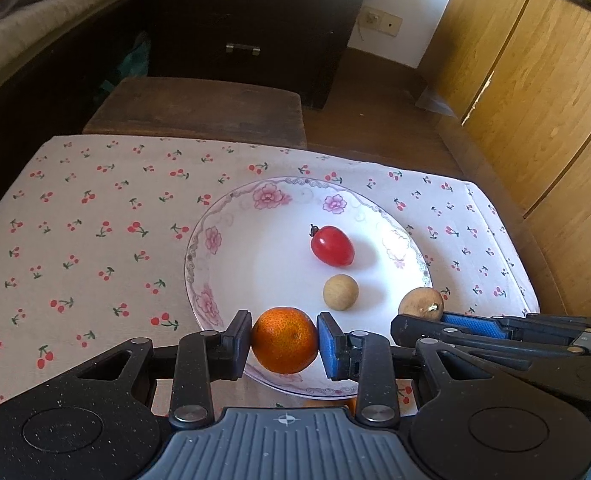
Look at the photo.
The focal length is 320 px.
distance from the orange at pixel (285, 339) to the plate at pixel (219, 231)? 12.4 cm
What's the distance from my viewpoint to the plate at pixel (219, 231)? 23.3 cm
At what distance from the camera does the orange at pixel (285, 339) appear? 13.1 cm
